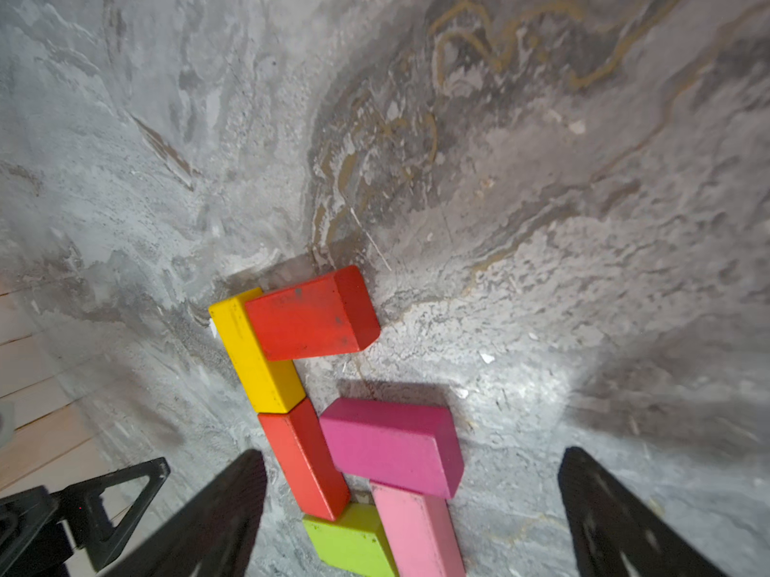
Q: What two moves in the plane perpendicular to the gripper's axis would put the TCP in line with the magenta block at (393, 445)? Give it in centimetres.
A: The gripper should go 0.9 centimetres left and 2.4 centimetres down.
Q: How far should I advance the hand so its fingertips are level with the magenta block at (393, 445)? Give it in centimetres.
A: About 2.6 centimetres along the axis.
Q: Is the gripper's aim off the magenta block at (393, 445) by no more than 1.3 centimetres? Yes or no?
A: no
